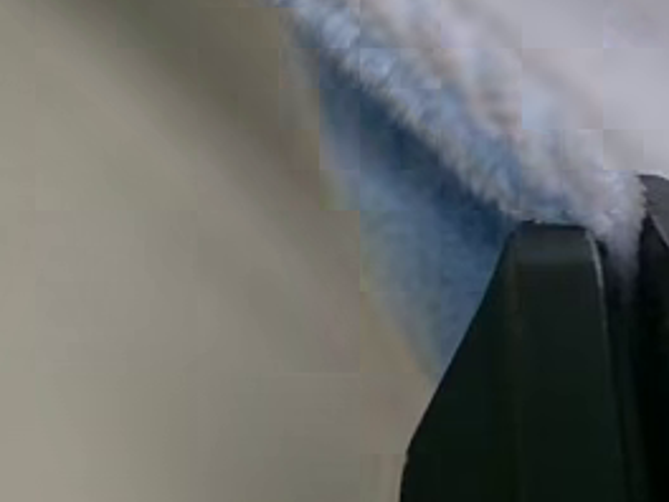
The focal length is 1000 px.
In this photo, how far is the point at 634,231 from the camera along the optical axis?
0.263ft

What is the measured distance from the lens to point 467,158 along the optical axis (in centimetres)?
9.0

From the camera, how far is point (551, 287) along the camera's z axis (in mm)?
72

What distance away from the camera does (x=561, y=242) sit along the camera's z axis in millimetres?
77

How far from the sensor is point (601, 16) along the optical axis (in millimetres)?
488

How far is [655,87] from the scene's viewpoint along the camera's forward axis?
0.462 m

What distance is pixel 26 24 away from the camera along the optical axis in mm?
346

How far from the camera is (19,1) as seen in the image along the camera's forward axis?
0.352 m

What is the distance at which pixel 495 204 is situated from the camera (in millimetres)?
89
